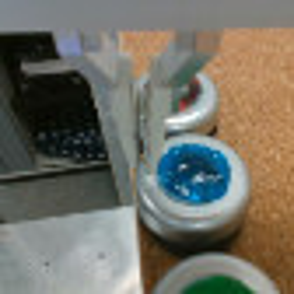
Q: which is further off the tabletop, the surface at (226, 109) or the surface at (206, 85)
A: surface at (206, 85)
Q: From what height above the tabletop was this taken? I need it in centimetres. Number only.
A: 21.4
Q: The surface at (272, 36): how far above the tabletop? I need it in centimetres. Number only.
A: 0.0
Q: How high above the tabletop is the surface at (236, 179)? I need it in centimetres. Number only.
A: 3.7
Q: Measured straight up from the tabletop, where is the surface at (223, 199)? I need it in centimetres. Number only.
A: 3.7
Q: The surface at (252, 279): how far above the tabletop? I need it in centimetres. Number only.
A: 3.3
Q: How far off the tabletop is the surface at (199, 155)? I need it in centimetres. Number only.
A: 4.3
